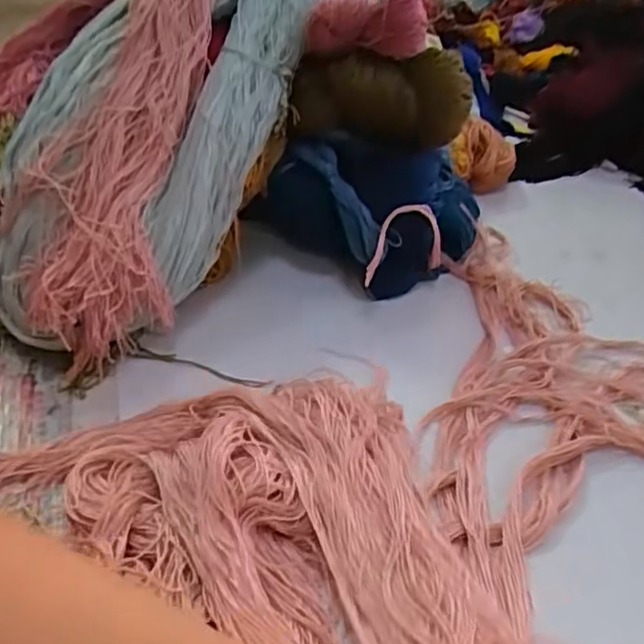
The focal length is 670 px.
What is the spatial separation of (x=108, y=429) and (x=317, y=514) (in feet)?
0.500

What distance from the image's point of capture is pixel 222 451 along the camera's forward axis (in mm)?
373

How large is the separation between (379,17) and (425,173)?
121 mm

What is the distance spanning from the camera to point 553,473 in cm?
42.7

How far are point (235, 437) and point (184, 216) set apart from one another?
0.586ft

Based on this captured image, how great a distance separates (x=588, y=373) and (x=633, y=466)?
0.268 ft

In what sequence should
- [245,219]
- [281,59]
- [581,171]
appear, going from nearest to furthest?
[281,59], [245,219], [581,171]

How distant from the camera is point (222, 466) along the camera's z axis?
0.370m

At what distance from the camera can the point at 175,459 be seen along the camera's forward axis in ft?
1.291

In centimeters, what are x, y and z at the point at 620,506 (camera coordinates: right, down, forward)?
(19.7, 12.1, 44.0)

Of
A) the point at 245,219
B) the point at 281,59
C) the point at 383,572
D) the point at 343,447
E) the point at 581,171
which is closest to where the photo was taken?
the point at 383,572

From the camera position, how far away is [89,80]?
46.8 centimetres

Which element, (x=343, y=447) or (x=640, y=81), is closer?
(x=343, y=447)

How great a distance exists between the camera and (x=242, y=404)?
0.412 metres

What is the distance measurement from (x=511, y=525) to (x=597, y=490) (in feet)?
0.269

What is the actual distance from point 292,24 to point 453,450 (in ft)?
1.175

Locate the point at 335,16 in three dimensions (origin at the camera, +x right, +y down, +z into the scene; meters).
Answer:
(0.010, -0.235, 0.514)

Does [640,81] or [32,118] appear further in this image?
[640,81]

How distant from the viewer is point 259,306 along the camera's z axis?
55.7cm

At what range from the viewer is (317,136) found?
52.2cm

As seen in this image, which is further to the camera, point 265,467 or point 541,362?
point 541,362

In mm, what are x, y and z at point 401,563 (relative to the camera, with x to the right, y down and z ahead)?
(43, 131, 362)

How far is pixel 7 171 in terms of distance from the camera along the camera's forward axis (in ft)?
1.544
